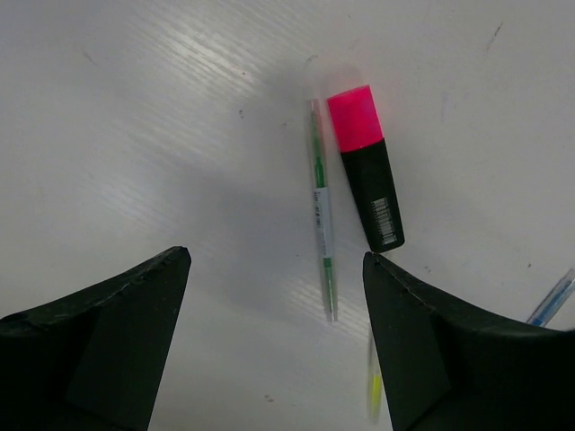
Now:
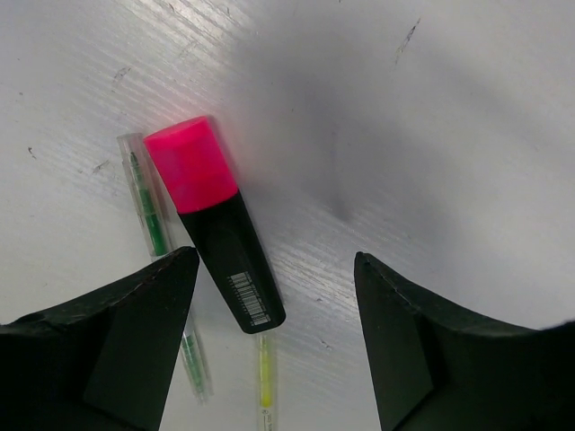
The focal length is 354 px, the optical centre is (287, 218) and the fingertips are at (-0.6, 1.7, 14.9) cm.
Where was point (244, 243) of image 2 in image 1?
[385, 175]
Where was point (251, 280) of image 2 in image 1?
[387, 205]
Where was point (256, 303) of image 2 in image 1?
[388, 225]
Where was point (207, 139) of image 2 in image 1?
[367, 100]
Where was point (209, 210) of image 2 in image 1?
[365, 149]
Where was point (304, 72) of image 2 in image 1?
[427, 57]
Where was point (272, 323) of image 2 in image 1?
[398, 242]
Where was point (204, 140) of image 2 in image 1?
[364, 101]
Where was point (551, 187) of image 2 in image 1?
out of view
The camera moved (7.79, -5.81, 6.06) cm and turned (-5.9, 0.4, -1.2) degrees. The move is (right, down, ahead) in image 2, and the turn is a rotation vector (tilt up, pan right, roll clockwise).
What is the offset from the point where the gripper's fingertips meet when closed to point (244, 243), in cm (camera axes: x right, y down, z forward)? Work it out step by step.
In image 1: (385, 175)
Lens distortion: small
With the camera's turn undone = (385, 175) rotated by (5.9, -0.4, 1.2) degrees = (385, 140)
Shift in x = 385 - 244 = 141 px
Pixels from centre = 385 - 287 = 98 px
Depth = (focal length * move right - pixels from centre * move ahead) / shift = (354 * 7.79 - 98 * 6.06) / 141 = (2757.66 - 593.88) / 141 = 2163.78 / 141 = 15.3 cm
Right of the camera = (x - centre x) * depth / focal length = (244 - 287) * 15.3 / 354 = -1.9 cm
Down from the camera = (y - centre y) * depth / focal length = (243 - 218) * 15.3 / 354 = 1.1 cm
Offset = (right, down, depth) - fingertips = (-1.9, 1.1, 15.3) - (-0.6, 1.7, 14.9) = (-1.3, -0.6, 0.4) cm
If I closed now, would that point be between the fingertips? maybe
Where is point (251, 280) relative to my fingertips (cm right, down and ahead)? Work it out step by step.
In image 1: (387, 205)
Lens distortion: small
With the camera's turn undone = (387, 205) rotated by (5.9, -0.4, 1.2) degrees = (386, 170)
Shift in x = 386 - 251 = 135 px
Pixels from centre = 386 - 287 = 99 px
Depth = (focal length * move right - pixels from centre * move ahead) / shift = (354 * 7.79 - 99 * 6.06) / 135 = (2757.66 - 599.94) / 135 = 2157.72 / 135 = 16.0 cm
Right of the camera = (x - centre x) * depth / focal length = (251 - 287) * 16.0 / 354 = -1.6 cm
Down from the camera = (y - centre y) * depth / focal length = (280 - 218) * 16.0 / 354 = 2.8 cm
Offset = (right, down, depth) - fingertips = (-1.6, 2.8, 16.0) - (-0.6, 1.7, 14.9) = (-1.0, 1.1, 1.1) cm
If I closed now, would that point be between the fingertips? maybe
